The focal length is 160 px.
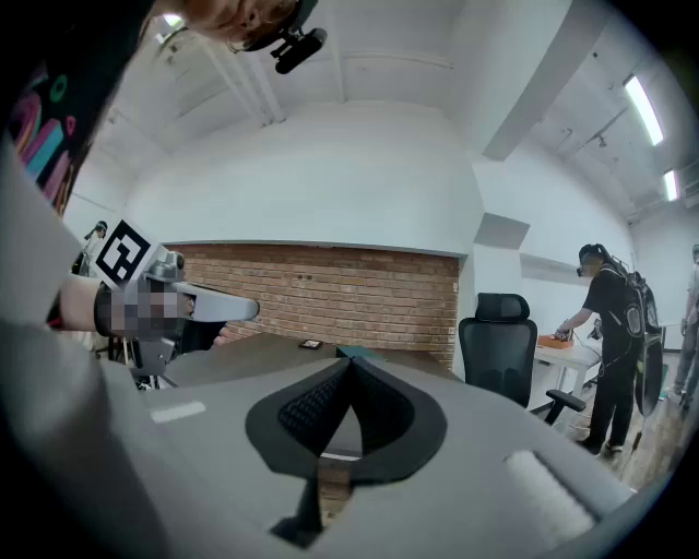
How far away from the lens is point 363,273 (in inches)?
43.25

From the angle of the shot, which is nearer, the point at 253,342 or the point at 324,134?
the point at 253,342

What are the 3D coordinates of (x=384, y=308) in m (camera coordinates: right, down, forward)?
(0.211, 0.200, 1.055)

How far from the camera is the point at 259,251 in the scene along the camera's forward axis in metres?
1.189

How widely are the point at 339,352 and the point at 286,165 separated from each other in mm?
1389

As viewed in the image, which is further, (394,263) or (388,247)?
(394,263)

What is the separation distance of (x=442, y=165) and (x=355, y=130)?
76.5 centimetres

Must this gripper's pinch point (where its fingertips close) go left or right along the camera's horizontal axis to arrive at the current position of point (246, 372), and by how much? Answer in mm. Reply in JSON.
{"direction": "left", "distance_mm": 407}

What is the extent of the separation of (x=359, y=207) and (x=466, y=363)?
1094mm

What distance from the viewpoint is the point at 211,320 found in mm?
136

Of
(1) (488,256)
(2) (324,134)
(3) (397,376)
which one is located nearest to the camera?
(3) (397,376)

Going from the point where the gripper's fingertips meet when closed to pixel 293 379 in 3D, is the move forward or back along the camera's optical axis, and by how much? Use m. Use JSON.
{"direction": "back", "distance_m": 0.032}

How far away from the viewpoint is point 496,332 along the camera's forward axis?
69.3 centimetres

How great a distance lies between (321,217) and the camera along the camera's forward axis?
1032mm

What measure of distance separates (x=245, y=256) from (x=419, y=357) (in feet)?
4.797

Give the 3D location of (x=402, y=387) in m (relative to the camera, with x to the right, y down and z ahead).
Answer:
(0.024, 0.052, 0.069)

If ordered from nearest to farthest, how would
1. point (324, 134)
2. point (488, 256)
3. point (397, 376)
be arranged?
1. point (397, 376)
2. point (488, 256)
3. point (324, 134)

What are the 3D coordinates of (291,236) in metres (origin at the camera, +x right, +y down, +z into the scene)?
(-0.408, -0.275, 1.038)

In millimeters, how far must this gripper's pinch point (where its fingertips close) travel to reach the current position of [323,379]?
29

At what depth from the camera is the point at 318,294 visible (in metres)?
1.105

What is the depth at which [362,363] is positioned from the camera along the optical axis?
3.84 inches

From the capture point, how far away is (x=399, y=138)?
41.86 inches

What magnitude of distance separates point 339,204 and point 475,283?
0.981 m

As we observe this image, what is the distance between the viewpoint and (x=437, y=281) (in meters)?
1.046

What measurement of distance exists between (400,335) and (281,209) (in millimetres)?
1194

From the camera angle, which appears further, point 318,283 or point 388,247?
point 318,283

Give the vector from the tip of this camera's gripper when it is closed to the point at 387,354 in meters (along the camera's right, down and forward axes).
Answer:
(0.213, 0.404, 0.816)
